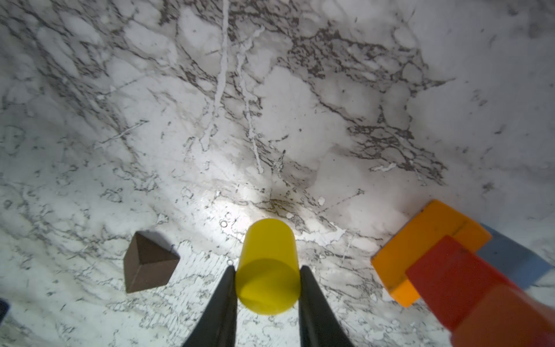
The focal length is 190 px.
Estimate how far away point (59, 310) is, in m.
0.174
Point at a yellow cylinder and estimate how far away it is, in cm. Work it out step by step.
Pixel: (268, 275)
Edge pixels: (237, 269), (298, 264)
Span in the image = √((298 - 237)² + (269 - 264)²) = 61 px
Physical span ≈ 2.7 cm
Distance from the camera = focal length × physical span / span in the image = 190 × 2.7 / 61 = 8.4 cm
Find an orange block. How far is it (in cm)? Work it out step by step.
Pixel: (438, 222)
Edge pixels: (383, 284), (465, 216)
Span in the image = √((465 - 383)² + (284 - 216)²) = 107 px
Physical span ≈ 5.7 cm
Distance from the camera = focal length × physical span / span in the image = 190 × 5.7 / 107 = 10.1 cm
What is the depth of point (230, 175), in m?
0.131
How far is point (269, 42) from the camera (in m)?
0.111
